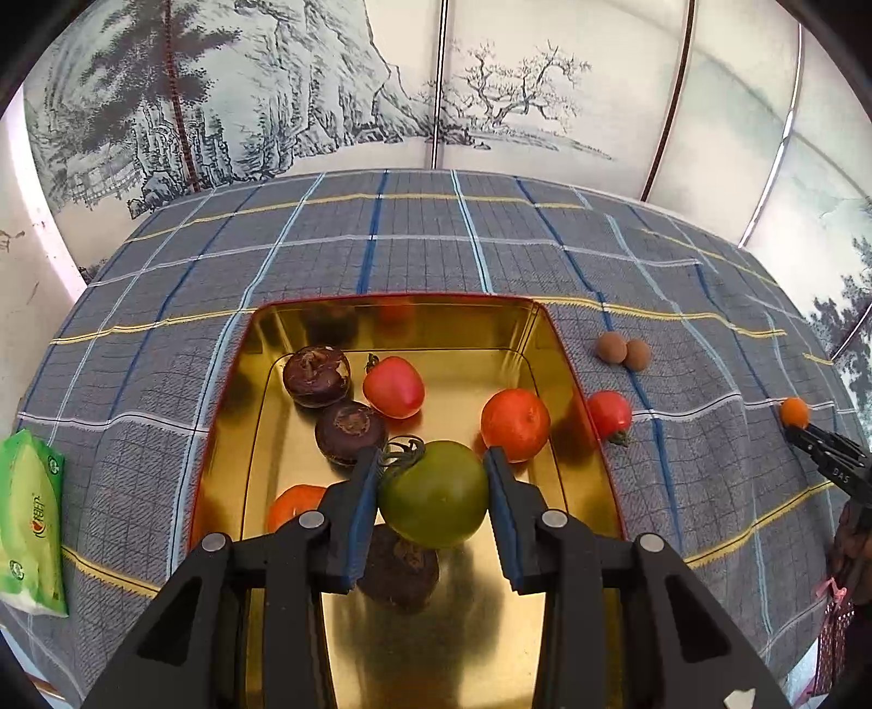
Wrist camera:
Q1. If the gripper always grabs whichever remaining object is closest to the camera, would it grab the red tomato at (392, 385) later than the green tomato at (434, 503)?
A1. yes

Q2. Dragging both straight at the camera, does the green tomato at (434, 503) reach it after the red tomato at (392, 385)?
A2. no

